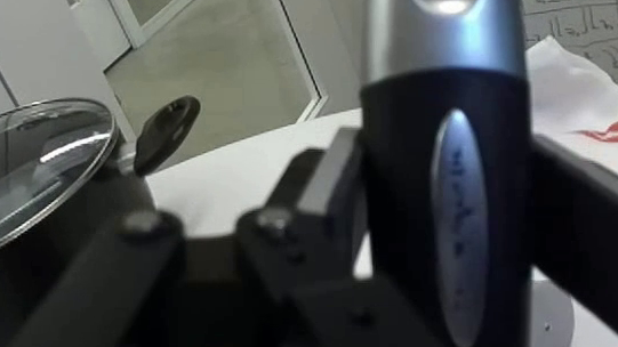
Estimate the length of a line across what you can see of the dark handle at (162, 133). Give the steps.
Real span ≈ 7.2 cm
Endpoints: (133, 167), (194, 98)
Span in the image = √((194 − 133)² + (167 − 98)²) = 92 px
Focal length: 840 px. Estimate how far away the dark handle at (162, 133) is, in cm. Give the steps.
Depth = focal length × real span ÷ span in the image = 840 × 7.2 ÷ 92 = 65.7 cm
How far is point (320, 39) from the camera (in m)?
2.043
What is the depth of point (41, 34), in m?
1.239
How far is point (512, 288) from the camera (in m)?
0.153
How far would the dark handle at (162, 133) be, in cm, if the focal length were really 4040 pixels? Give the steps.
Depth = focal length × real span ÷ span in the image = 4040 × 7.2 ÷ 92 = 316.2 cm
